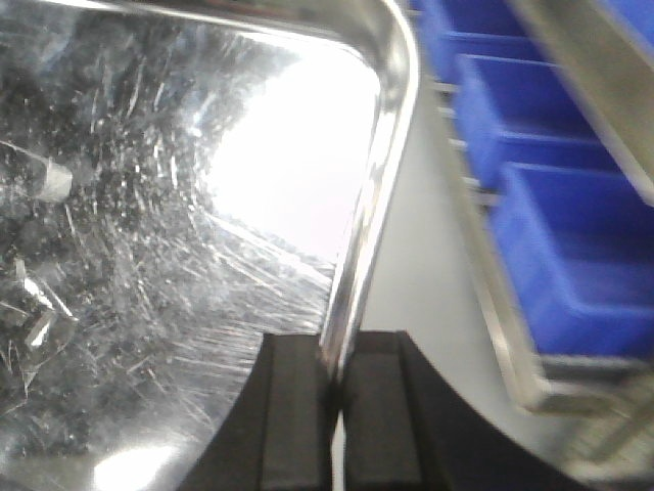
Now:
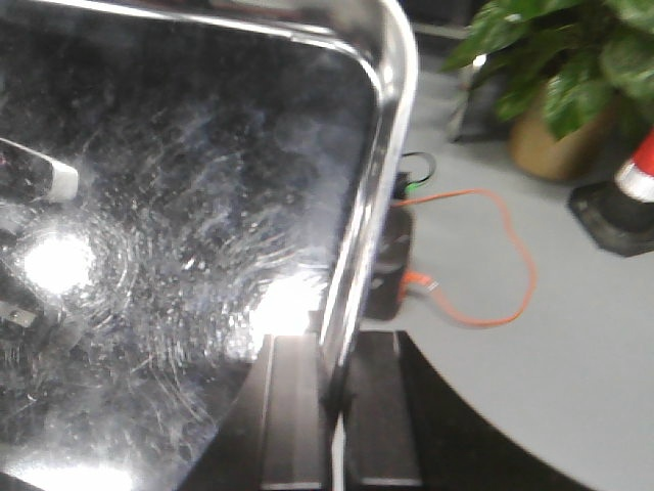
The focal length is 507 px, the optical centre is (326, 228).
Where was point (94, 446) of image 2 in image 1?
[90, 446]
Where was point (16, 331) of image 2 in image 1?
[12, 330]
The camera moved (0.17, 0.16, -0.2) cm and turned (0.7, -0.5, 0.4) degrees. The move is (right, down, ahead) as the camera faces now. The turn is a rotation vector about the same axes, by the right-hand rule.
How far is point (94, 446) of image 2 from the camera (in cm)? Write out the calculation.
Match in image 1: (90, 446)
Lens distortion: small
Without the rotation = (90, 446) rotated by (-0.7, 0.5, -0.4) degrees = (96, 454)
Parallax in y = 454 − 446 = 8 px, too small to triangulate
Depth by eye ≈ 16.1 cm
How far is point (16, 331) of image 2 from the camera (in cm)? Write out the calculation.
Match in image 1: (12, 330)
Lens distortion: small
Without the rotation = (12, 330) rotated by (-0.7, 0.5, -0.4) degrees = (18, 338)
Parallax in y = 338 − 331 = 7 px, too small to triangulate
Depth by eye ≈ 18.1 cm
